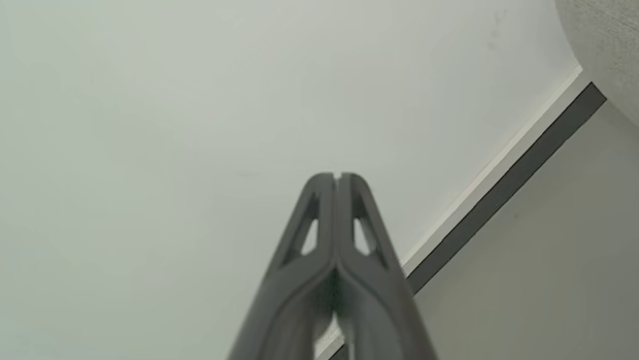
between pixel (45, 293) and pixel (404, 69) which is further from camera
pixel (45, 293)
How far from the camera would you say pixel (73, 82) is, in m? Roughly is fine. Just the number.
0.66
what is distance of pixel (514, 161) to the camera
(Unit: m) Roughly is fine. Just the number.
0.74
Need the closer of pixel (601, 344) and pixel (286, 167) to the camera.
pixel (601, 344)
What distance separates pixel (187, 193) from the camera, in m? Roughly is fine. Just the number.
0.76
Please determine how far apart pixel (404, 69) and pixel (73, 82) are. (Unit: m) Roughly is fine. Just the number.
0.44
